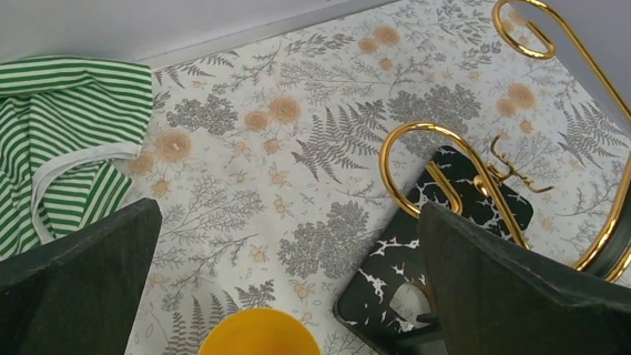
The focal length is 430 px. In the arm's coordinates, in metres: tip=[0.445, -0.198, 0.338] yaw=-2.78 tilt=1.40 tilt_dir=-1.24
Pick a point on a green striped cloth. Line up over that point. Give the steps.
Green striped cloth: at (31, 131)
Where the gripper would land: (225, 335)
Gap right in the picture ≈ -0.225 m
Gap up in the picture ≈ 0.192 m
Picture right, in the arm's axes = (cos(yaw), sin(yaw)) = (cos(-2.78), sin(-2.78)) = (-0.935, -0.354)
Picture up, in the arm's axes = (-sin(yaw), cos(yaw)) = (0.354, -0.935)
Move = gap right × picture right + gap up × picture up = -0.225 × (-0.935, -0.354) + 0.192 × (0.354, -0.935) = (0.278, -0.100) m
New position = tip + move = (0.445, -0.198) + (0.278, -0.100) = (0.723, -0.298) m
Length of the move = √(0.278² + (-0.100)²) = 0.295 m
Lined up before moving (within 0.02 m)? 0.295 ≥ 0.02, so no
